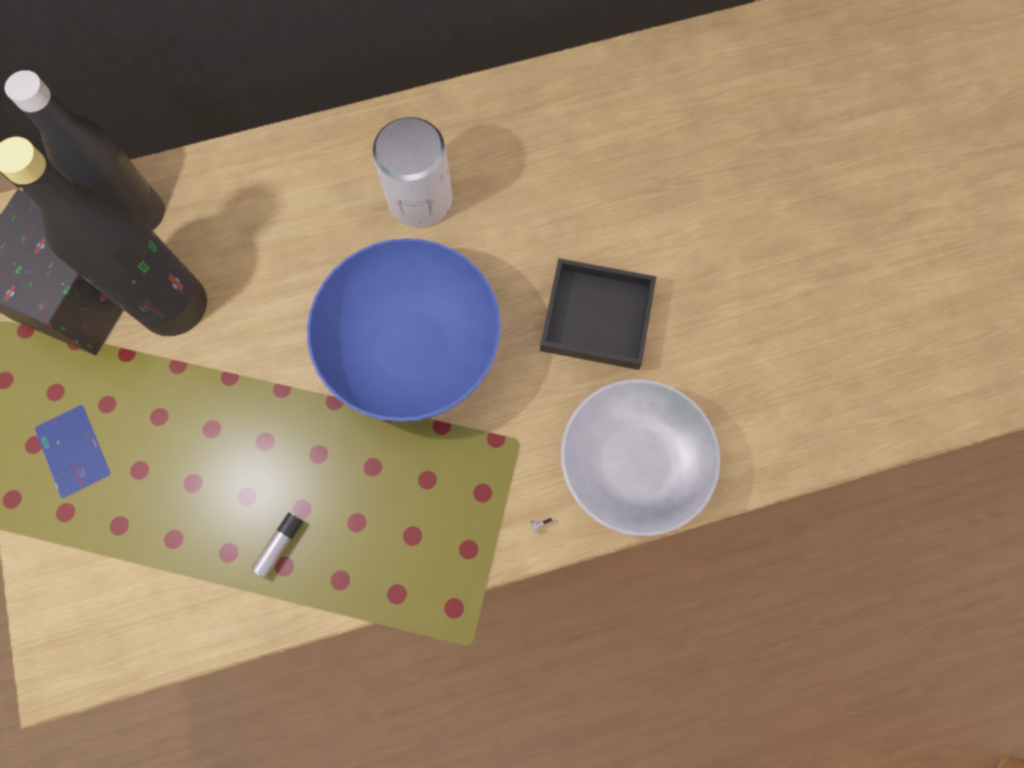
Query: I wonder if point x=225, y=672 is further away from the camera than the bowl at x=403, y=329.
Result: Yes
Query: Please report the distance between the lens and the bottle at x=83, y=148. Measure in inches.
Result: Its depth is about 31.1in.
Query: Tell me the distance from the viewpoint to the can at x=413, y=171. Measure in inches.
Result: Roughly 32.8in.
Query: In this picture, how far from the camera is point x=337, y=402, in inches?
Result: Roughly 34.6in from the viewpoint.
